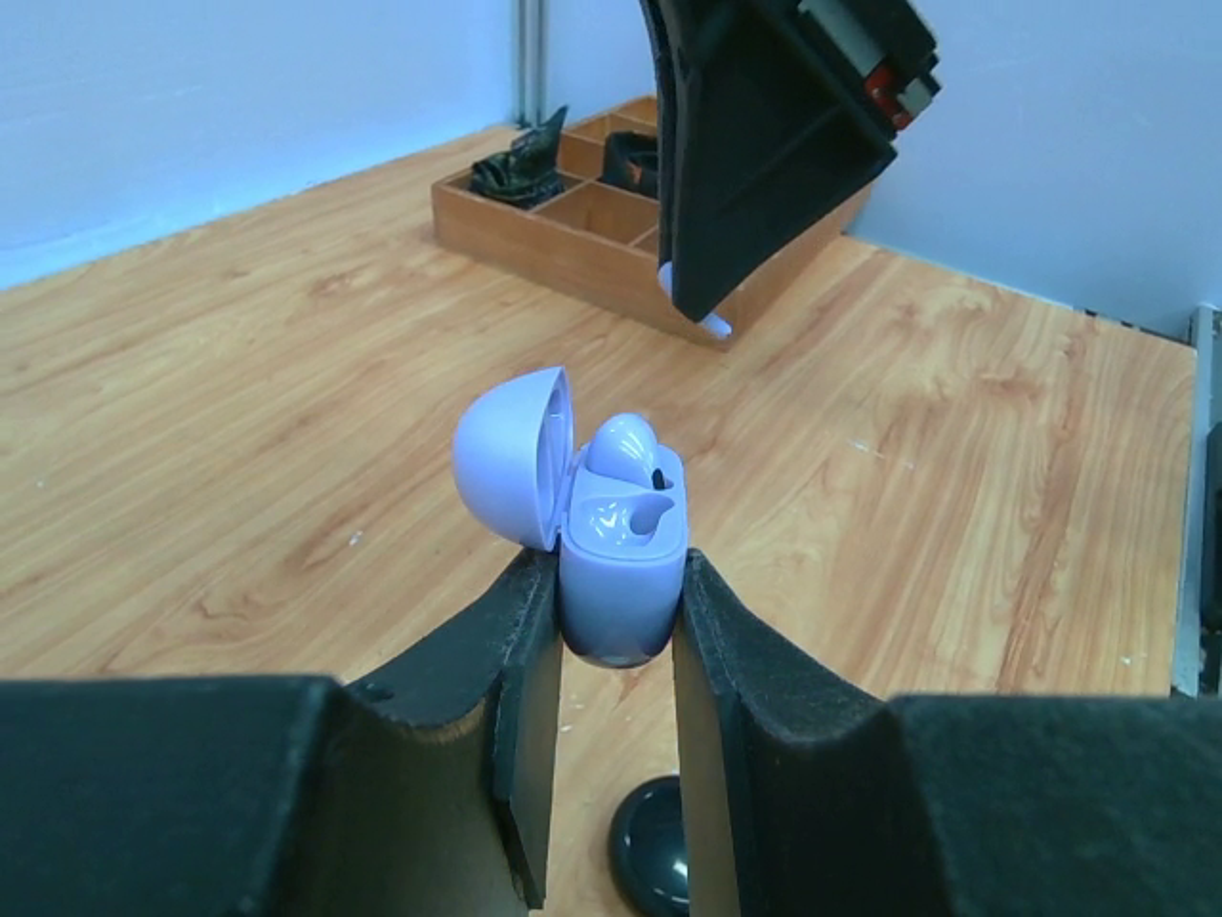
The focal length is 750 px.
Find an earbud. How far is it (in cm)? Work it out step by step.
Position in the image: (621, 453)
Endpoints: (594, 438), (655, 454)
Size in the image = sqrt((655 - 594)^2 + (454 - 438)^2) = 63 px
Physical size: about 1.1 cm
Depth = focal length * physical size / size in the image = 750 * 1.1 / 63 = 13.1 cm
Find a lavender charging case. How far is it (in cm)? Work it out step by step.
Position in the image: (617, 530)
Endpoints: (501, 384), (674, 620)
Size in the image = sqrt((674 - 501)^2 + (620 - 384)^2) = 293 px
Physical size: about 4.7 cm
Depth = focal length * physical size / size in the image = 750 * 4.7 / 293 = 12.0 cm
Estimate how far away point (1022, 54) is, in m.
0.620
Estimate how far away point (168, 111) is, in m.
0.566
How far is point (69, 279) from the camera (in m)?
0.514
